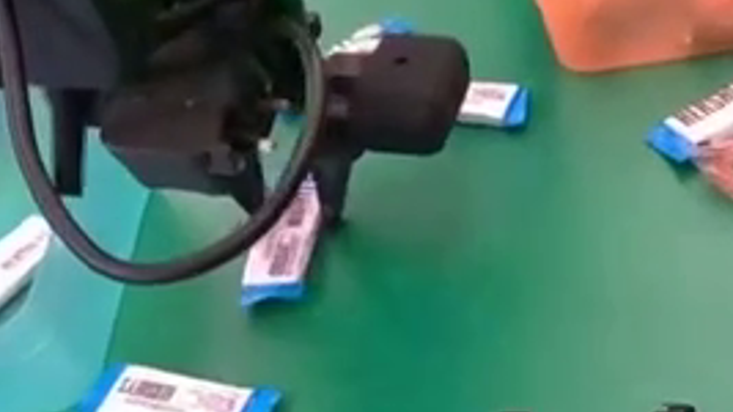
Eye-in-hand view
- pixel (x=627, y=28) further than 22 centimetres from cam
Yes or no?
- Yes.
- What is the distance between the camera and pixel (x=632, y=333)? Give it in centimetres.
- It's about 36.3 centimetres away.
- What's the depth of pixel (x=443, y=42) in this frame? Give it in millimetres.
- That's 397 millimetres.
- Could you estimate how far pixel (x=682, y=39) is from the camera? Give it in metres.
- 0.473 metres from the camera.
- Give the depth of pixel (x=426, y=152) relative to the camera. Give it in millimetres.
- Approximately 383 millimetres.
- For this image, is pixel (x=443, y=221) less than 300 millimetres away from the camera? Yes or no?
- No.
